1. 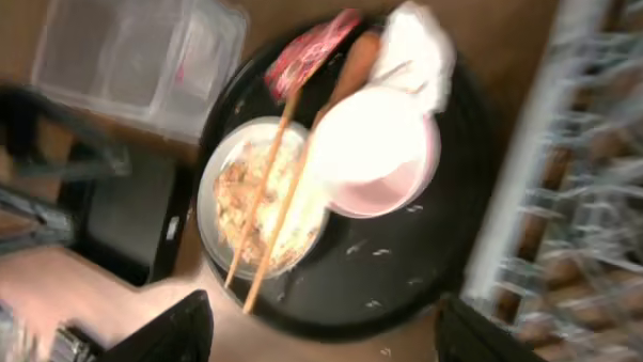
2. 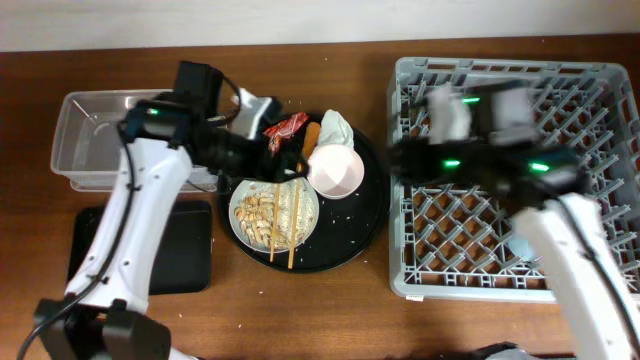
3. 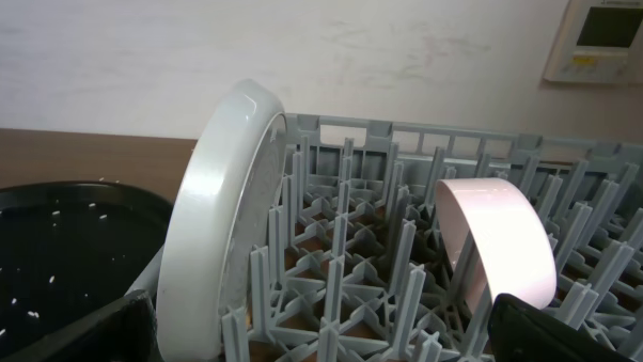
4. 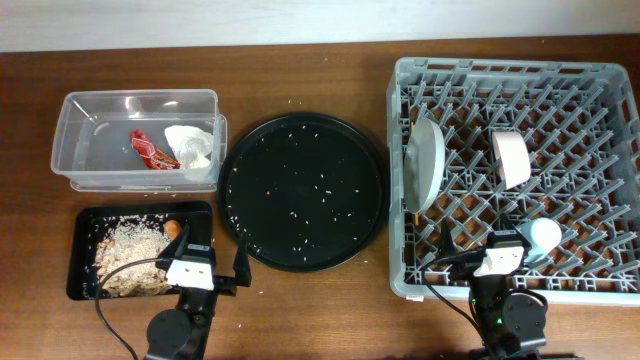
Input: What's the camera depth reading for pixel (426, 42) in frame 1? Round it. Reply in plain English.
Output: It's roughly 34 cm from the lens.
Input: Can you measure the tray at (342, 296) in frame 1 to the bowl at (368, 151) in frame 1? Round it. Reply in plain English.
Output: My estimate is 16 cm.
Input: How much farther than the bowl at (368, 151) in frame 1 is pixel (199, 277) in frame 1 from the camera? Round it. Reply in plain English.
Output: Estimated 9 cm.
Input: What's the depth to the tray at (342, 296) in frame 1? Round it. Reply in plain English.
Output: Its depth is about 37 cm.
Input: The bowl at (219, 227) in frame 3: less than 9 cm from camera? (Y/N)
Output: N
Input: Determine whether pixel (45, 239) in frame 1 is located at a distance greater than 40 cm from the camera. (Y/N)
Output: N
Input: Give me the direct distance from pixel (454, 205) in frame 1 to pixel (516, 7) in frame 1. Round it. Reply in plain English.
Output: roughly 20 cm
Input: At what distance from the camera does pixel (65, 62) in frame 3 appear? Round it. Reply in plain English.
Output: Estimated at 58 cm.
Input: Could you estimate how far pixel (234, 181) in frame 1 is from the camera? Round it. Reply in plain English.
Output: Roughly 44 cm.
